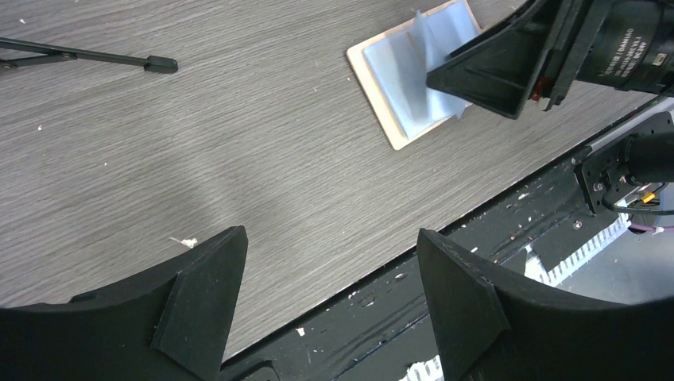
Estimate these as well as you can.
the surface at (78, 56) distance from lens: 21.6cm.
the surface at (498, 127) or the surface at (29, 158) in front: The surface at (29, 158).
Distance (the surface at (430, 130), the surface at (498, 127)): 9.2cm.
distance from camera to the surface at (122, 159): 25.1cm.
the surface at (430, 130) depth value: 34.4cm.
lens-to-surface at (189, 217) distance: 26.7cm.
